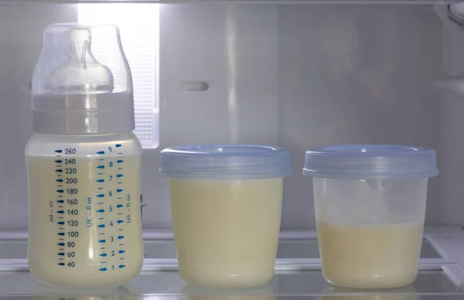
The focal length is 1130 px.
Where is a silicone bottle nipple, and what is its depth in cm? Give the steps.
Pixel: (82, 67)
Edges: (75, 28), (86, 91)
Span in the image = √((86 − 75)² + (91 − 28)²) = 64 px
Real span ≈ 4.1 cm
Depth = focal length × real span ÷ span in the image = 1130 × 4.1 ÷ 64 = 72.4 cm
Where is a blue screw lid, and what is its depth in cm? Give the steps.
Pixel: (370, 161)
Edges: (305, 161), (435, 161)
Span in the image = 435 − 305 = 130 px
Real span ≈ 8.3 cm
Depth = focal length × real span ÷ span in the image = 1130 × 8.3 ÷ 130 = 72.1 cm
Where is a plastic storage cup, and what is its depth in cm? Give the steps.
Pixel: (370, 211)
Edges: (370, 146), (370, 287)
Span in the image = 287 − 146 = 141 px
Real span ≈ 9.0 cm
Depth = focal length × real span ÷ span in the image = 1130 × 9.0 ÷ 141 = 72.1 cm
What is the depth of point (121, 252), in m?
0.716
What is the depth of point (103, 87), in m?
0.717
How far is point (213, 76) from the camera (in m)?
0.904
